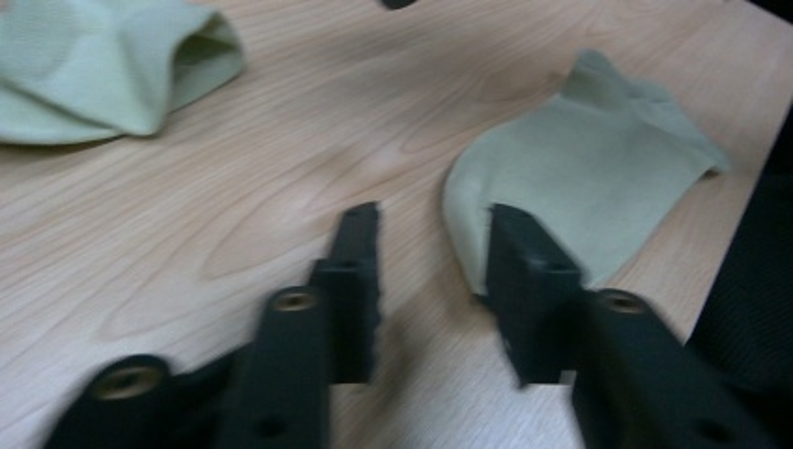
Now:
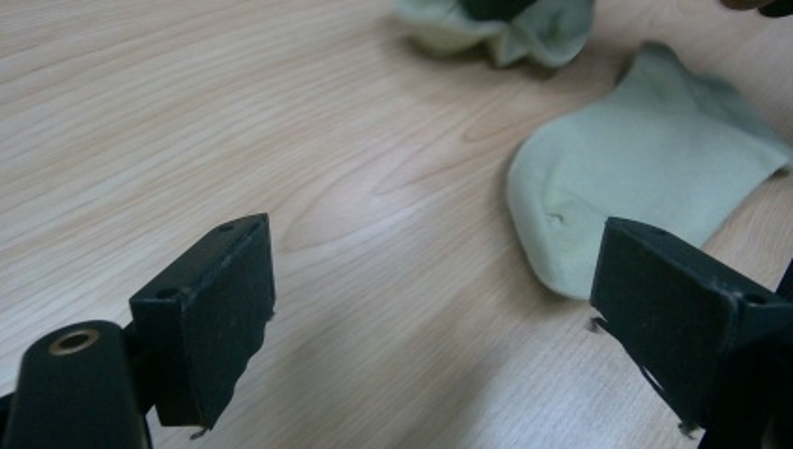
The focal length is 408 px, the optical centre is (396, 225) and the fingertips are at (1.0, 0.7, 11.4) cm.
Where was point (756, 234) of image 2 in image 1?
[690, 235]
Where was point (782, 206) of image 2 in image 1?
[714, 206]
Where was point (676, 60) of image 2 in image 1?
[611, 67]
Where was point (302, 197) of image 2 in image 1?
[227, 219]
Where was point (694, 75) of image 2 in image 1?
[629, 81]
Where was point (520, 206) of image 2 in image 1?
[456, 219]
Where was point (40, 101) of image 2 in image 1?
out of view
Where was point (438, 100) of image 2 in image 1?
[375, 111]
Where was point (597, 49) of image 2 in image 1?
[535, 59]
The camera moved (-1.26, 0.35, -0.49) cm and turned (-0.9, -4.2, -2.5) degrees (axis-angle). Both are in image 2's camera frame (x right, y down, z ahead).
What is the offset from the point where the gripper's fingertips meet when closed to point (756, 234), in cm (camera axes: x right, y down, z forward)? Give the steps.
In image 1: (690, 235)
Lens distortion: small
With the camera's turn undone = (690, 235) rotated by (0.9, 4.2, 2.5) degrees = (737, 243)
Disparity in x = 737 - 756 = -19 px
Pixels from centre = 737 - 396 = 341 px
Depth = (focal length * move right - pixels from centre * move ahead) / disparity = (408 * (-1.26) - 341 * (-0.49)) / (-19) = (-514.08 - (-167.09)) / (-19) = -346.99 / (-19) = 18.3 cm
Right of the camera ≈ 16.3 cm
Down from the camera ≈ 0.4 cm
From the fingertips = (right, down, depth) - fingertips = (16.3, 0.4, 18.3) - (1.0, 0.7, 11.4) = (15.3, -0.3, 6.9) cm
Between the fingers? no
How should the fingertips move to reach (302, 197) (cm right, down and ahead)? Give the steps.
In image 1: (227, 219)
Lens distortion: small
With the camera's turn undone = (227, 219) rotated by (0.9, 4.2, 2.5) degrees = (262, 206)
Disparity in x = 262 - 302 = -40 px
Pixels from centre = 262 - 396 = -134 px
Depth = (focal length * move right - pixels from centre * move ahead) / disparity = (408 * (-1.26) - (-134) * (-0.49)) / (-40) = (-514.08 - 65.66) / (-40) = -579.74 / (-40) = 14.5 cm
Right of the camera = (x - centre x) * depth / focal length = (302 - 396) * 14.5 / 408 = -3.3 cm
Down from the camera = (y - centre y) * depth / focal length = (197 - 225) * 14.5 / 408 = -1.0 cm
From the fingertips = (right, down, depth) - fingertips = (-3.3, -1.0, 14.5) - (1.0, 0.7, 11.4) = (-4.3, -1.7, 3.1) cm
Between the fingers? no
